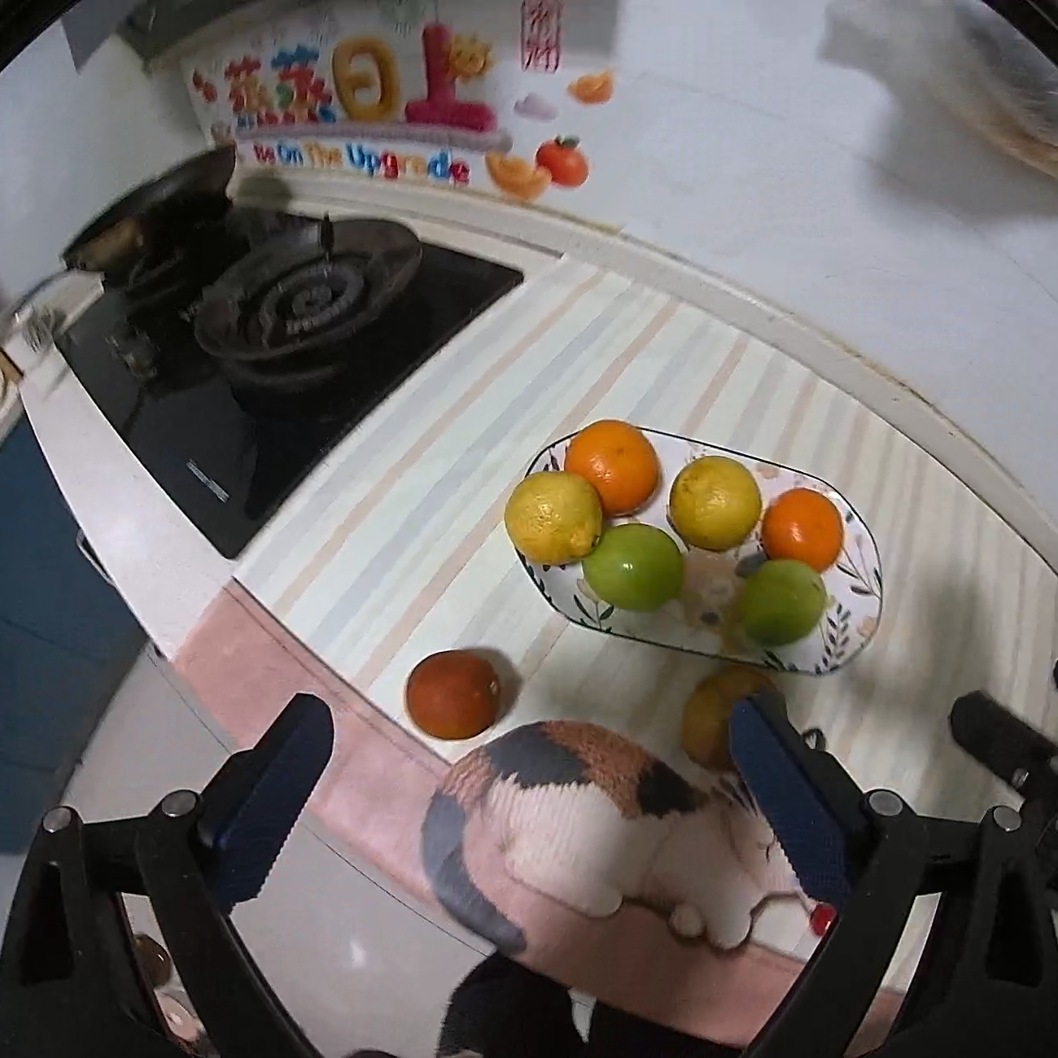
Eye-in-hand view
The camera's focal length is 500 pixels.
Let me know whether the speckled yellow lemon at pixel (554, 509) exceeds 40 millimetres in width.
yes
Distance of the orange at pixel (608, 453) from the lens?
310 millimetres.
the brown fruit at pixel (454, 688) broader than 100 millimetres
no
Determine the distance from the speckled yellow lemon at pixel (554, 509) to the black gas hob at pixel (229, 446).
Around 311 millimetres, point to point.
